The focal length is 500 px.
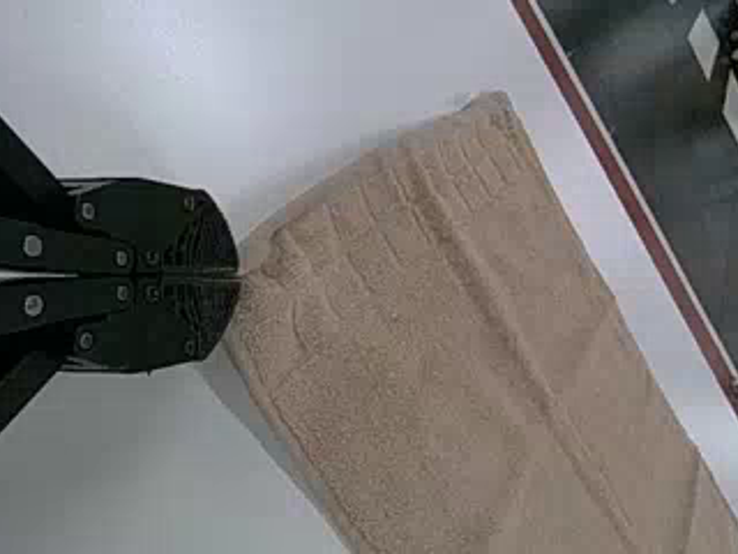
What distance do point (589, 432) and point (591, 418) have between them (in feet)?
0.038

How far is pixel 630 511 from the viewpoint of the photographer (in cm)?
37.2

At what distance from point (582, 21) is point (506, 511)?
3579 millimetres

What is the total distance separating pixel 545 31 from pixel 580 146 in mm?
2566

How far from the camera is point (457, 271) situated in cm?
32.6

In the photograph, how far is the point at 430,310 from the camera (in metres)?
0.302

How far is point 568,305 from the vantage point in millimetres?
396

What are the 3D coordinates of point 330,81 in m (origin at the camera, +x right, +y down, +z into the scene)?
(-0.023, -0.124, 0.318)

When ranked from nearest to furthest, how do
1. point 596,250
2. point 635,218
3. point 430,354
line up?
point 430,354 → point 596,250 → point 635,218

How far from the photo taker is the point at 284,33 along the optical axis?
1.002 ft

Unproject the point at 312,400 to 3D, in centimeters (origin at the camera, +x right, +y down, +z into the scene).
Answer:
(-2.7, 5.9, 24.3)

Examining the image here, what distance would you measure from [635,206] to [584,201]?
2690mm

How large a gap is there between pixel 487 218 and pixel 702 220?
4.156 metres

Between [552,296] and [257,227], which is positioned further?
[552,296]

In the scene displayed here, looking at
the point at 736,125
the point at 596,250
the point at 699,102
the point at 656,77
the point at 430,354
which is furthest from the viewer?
the point at 736,125

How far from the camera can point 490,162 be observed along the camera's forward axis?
387mm

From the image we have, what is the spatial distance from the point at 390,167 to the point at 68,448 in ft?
0.725

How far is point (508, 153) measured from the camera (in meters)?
0.408

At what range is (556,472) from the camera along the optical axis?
0.332 m

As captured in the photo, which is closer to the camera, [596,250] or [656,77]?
[596,250]

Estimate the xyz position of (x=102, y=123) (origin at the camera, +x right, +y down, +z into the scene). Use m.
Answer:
(-0.116, -0.067, 0.225)

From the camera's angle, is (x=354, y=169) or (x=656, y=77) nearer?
(x=354, y=169)

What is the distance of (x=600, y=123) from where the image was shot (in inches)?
110.87
